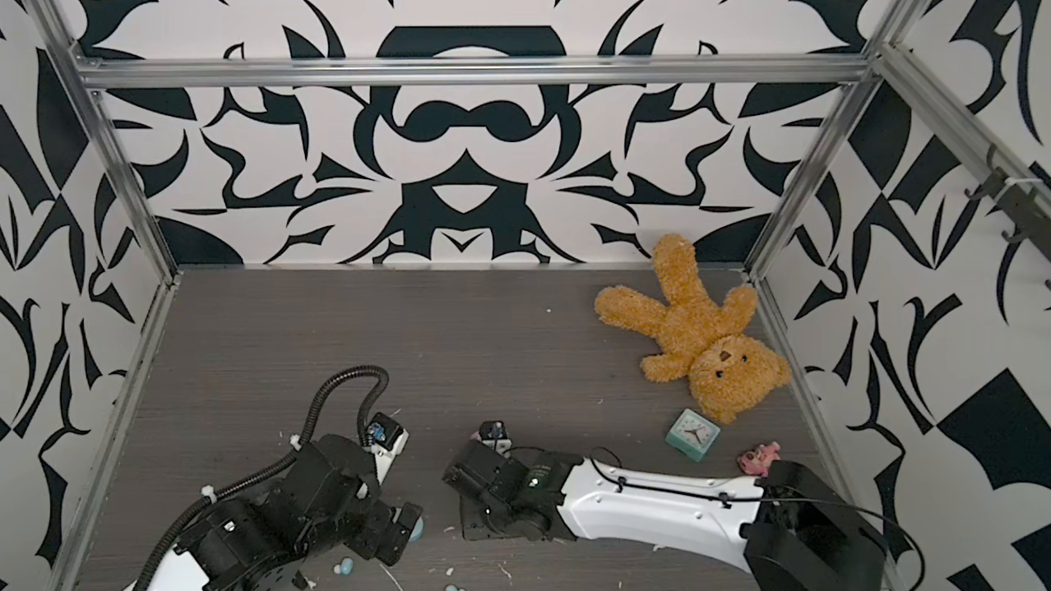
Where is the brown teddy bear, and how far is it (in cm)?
(732, 371), 98.1 cm
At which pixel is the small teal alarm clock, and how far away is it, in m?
(691, 431), 0.991 m
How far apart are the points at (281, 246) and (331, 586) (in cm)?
67.8
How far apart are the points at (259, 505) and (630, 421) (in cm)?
63.4
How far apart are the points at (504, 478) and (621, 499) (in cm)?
14.7
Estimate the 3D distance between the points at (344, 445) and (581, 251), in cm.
83.4
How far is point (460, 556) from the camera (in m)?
0.88
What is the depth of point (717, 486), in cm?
51.8
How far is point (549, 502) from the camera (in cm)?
60.1
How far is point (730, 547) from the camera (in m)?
0.49
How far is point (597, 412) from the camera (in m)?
1.04
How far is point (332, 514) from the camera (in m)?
0.58
